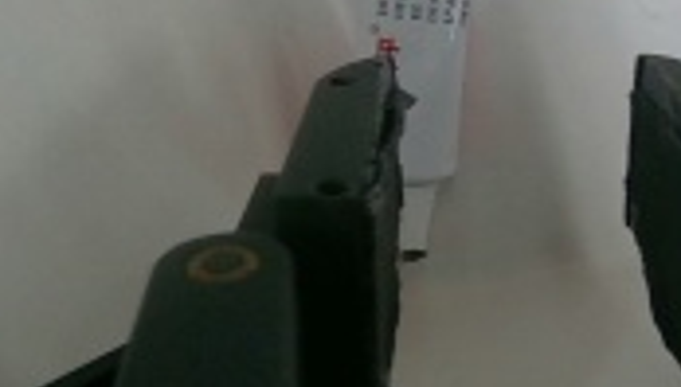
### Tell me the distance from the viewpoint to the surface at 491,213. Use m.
0.177 m

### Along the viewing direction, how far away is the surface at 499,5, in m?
0.161 m

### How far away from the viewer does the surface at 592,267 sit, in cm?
17.7 cm

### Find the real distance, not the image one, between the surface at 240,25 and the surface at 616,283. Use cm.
9.4 cm

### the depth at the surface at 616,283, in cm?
17.7 cm

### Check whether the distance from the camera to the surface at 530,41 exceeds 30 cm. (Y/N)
N

